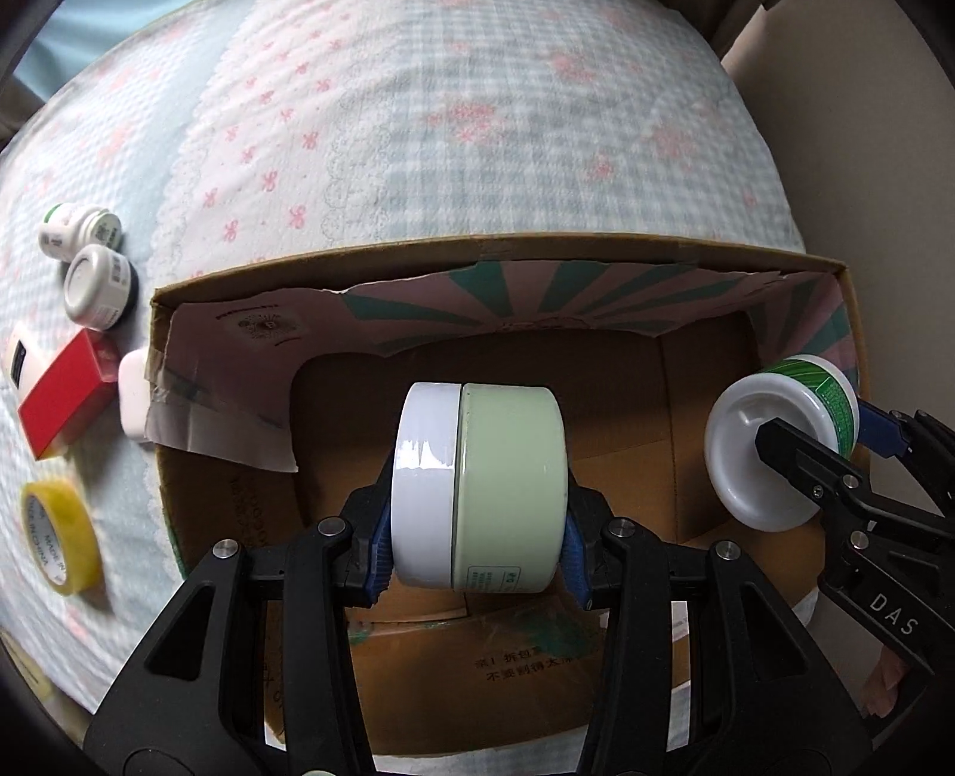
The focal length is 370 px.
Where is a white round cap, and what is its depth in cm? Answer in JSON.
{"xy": [425, 448], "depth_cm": 9.0}
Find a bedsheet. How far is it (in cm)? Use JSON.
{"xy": [243, 130], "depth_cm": 20.0}
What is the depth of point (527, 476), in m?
0.089
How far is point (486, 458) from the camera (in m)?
0.090
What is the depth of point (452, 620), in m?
0.168
